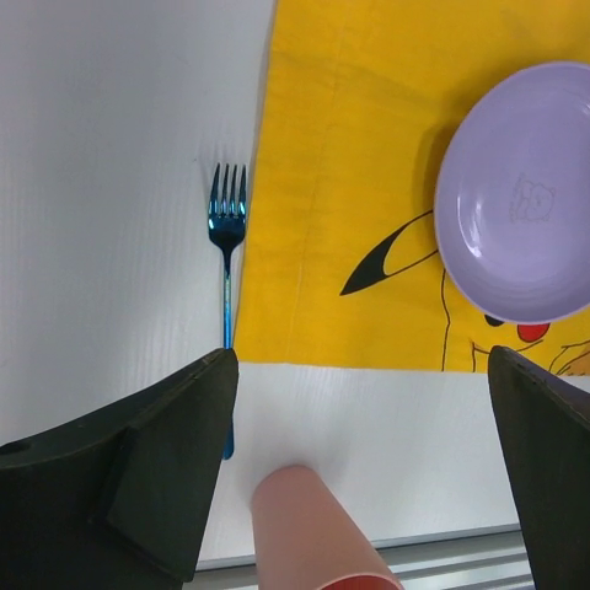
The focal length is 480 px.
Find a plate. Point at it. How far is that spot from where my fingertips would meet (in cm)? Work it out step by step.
Where the fingertips would meet: pixel (360, 357), depth: about 14.9 cm
Plate: pixel (552, 154), depth: about 39.7 cm
Ahead = object depth - fingertip depth = 39.7 - 14.9 = 24.8 cm
Right of the fingertips: about 16.1 cm
Down from the fingertips: about -13.7 cm
Total distance = sqrt(ahead^2 + right^2 + down^2) = sqrt(24.8^2 + 16.1^2 + (-13.7)^2) = 32.6 cm
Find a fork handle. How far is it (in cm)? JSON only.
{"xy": [226, 263], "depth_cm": 32.3}
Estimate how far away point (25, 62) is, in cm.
25.6
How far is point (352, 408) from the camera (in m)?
0.394
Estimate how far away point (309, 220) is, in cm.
33.7
